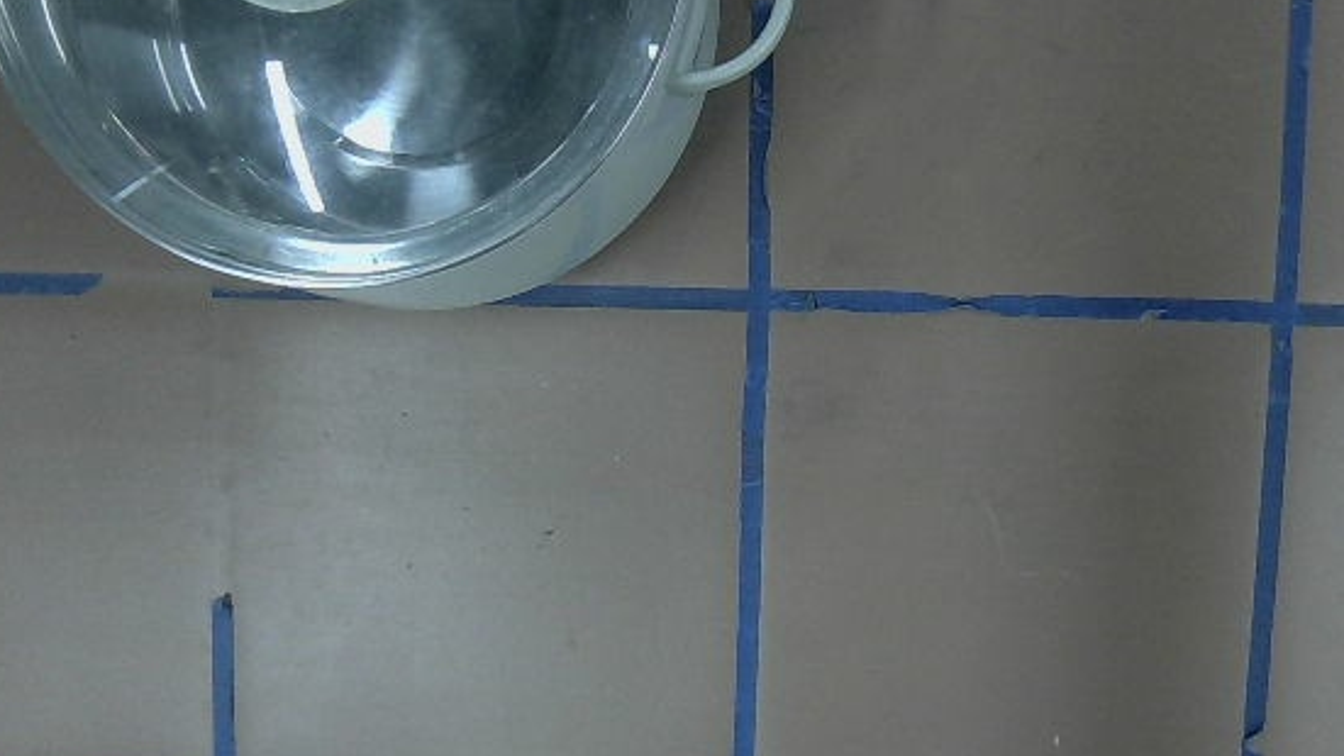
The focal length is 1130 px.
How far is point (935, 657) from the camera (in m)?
0.526
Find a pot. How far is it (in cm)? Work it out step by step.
Pixel: (530, 237)
Endpoints: (3, 76), (742, 76)
Apparent size = 742 - 3 = 739 px
Real size ≈ 24.6 cm
Distance = focal length * real size / apparent size = 1130 * 24.6 / 739 = 37.6 cm
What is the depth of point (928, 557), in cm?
52.3
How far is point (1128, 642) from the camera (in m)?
0.524
